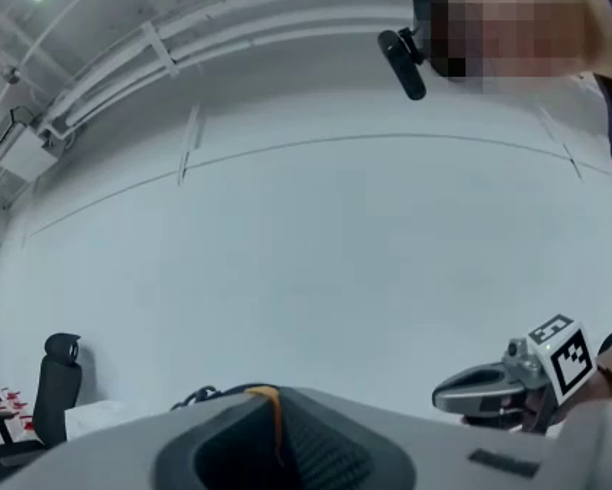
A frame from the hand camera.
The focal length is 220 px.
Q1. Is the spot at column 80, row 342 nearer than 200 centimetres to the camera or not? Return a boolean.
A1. true

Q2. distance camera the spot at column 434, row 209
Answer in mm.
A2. 881 millimetres

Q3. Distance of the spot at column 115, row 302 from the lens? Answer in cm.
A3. 89.0 centimetres

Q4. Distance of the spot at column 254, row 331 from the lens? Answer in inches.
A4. 30.4 inches

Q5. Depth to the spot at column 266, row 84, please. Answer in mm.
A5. 1365 millimetres

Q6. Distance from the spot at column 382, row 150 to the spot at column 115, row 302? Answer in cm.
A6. 157.3 centimetres

